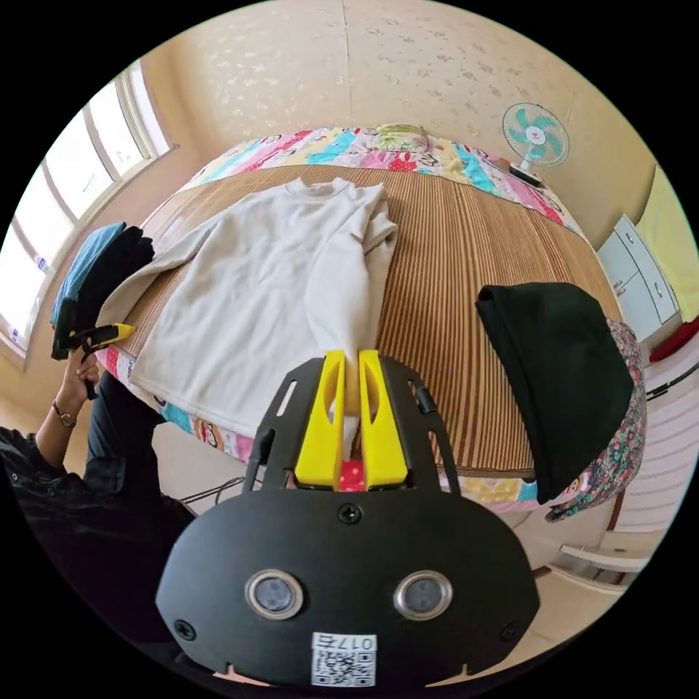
distance camera the spot at <526, 330>
(in cm) Just the number.
26.2
What's the z-distance of the spot at <455, 384> from the camera in cm? Just the number.
28.6
Nearer to camera: the spot at <503, 435>, or the spot at <473, 313>?
spot at <503, 435>
From the camera, how far is the spot at <399, 301> in cm? Just the number.
33.9
Let me know the depth of the spot at <534, 336>. (in cm) Just the number.
25.5
